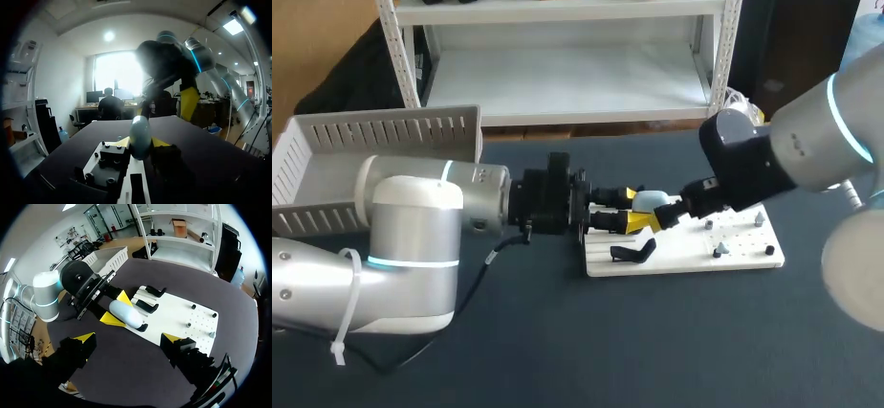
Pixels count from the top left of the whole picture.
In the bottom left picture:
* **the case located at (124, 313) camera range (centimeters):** 12
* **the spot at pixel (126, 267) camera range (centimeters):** 43
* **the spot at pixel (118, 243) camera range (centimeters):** 283
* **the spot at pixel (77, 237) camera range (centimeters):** 276
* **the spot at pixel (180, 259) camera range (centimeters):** 121
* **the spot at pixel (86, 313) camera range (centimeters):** 35
